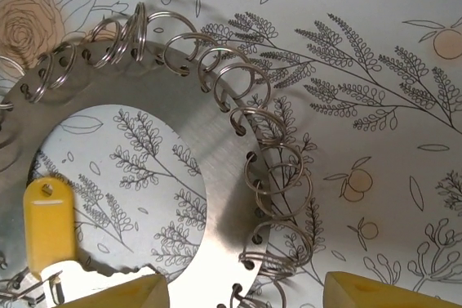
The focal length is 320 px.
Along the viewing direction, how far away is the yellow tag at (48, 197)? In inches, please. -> ~5.7 inches
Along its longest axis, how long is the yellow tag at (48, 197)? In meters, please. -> ~0.040 meters
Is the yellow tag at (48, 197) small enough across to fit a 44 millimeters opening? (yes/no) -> yes
